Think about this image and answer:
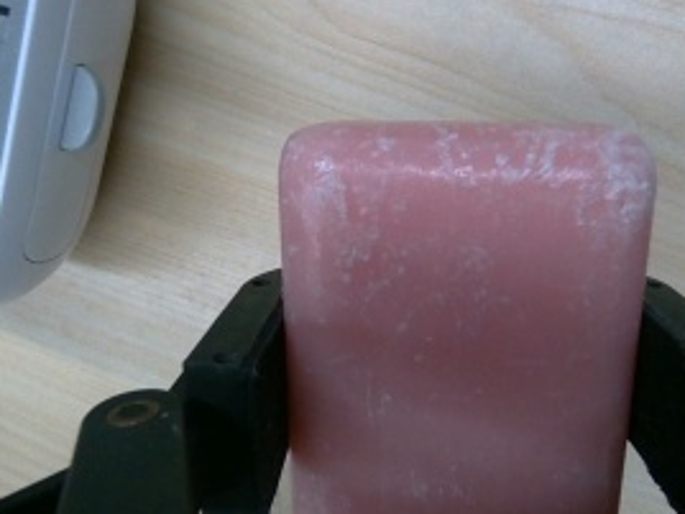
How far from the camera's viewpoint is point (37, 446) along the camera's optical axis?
0.211 metres

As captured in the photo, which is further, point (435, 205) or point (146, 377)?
point (146, 377)

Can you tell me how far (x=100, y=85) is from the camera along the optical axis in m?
0.142

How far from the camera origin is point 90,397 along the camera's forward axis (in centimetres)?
20.2

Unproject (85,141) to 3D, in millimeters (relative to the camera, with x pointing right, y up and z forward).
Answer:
(-62, 28, 143)

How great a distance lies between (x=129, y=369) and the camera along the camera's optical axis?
196 millimetres

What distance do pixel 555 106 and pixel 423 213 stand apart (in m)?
0.104

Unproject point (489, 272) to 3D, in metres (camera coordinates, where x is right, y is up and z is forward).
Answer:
(0.019, -0.002, 0.070)

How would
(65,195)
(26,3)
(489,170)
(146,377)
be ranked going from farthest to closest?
(146,377) → (65,195) → (26,3) → (489,170)

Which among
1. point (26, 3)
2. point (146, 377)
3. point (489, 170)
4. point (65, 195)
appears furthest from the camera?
point (146, 377)

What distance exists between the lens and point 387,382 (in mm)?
76

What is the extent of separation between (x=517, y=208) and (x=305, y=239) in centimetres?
2.8

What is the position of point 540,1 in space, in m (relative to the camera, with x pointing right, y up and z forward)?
(0.055, 0.071, 0.150)

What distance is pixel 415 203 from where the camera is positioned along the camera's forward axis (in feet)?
0.229

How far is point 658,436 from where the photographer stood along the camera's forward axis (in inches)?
2.90

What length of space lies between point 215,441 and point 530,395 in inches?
1.65

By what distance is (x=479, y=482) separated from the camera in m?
0.076

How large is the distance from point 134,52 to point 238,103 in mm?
38

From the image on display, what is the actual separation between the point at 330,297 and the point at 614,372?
40mm

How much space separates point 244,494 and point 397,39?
0.433 feet

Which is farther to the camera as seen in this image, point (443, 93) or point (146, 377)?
point (146, 377)

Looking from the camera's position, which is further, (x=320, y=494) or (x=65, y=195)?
(x=65, y=195)

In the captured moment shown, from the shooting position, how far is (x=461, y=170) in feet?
0.224
